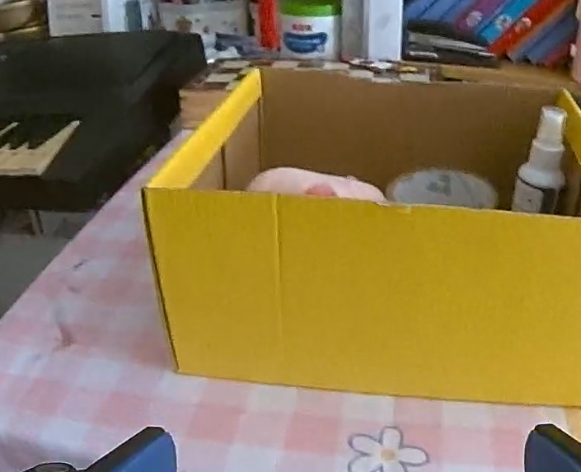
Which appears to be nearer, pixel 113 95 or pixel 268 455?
pixel 268 455

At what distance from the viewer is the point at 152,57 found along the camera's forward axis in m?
0.751

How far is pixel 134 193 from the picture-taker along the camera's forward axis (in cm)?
54.1

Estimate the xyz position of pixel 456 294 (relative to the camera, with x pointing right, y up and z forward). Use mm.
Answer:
(76, -27, 277)

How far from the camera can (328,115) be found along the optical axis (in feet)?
1.521

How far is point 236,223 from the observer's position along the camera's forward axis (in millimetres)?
280

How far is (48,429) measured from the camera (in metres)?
0.304

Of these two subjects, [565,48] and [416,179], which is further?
[565,48]

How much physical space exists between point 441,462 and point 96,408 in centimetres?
18.5

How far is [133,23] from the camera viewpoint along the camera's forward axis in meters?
0.912

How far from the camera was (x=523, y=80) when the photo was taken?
732mm

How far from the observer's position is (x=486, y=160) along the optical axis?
0.452 m

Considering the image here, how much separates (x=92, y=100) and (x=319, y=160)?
1.121ft

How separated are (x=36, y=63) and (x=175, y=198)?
2.086 ft

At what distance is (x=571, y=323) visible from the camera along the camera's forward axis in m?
0.273

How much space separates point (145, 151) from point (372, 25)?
1.022 feet

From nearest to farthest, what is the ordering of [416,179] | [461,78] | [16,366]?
[16,366], [416,179], [461,78]

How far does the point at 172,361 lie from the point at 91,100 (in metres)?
0.441

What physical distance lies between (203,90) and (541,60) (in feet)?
1.485

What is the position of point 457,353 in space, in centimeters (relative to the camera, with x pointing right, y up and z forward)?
(8.3, -5.9, 29.5)

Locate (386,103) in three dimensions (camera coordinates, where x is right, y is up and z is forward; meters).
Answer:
(0.070, 0.100, 0.450)

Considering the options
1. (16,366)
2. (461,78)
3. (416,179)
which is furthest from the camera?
(461,78)

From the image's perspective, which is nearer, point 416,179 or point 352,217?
point 352,217
